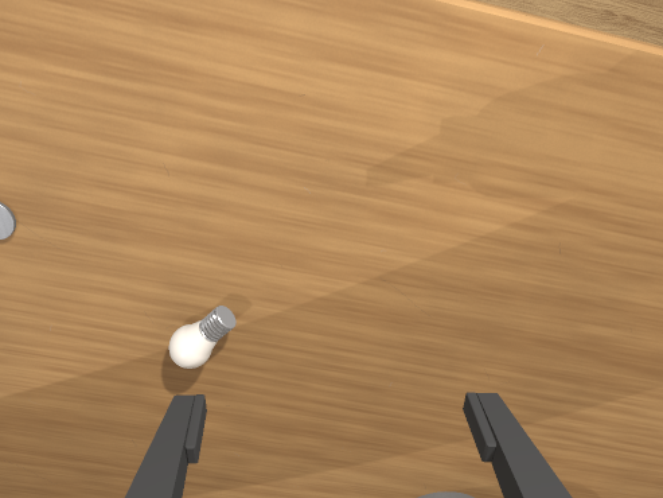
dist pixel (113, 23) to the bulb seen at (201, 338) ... 5 inches.
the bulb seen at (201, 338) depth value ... 9 inches.
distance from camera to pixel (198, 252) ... 8 inches.
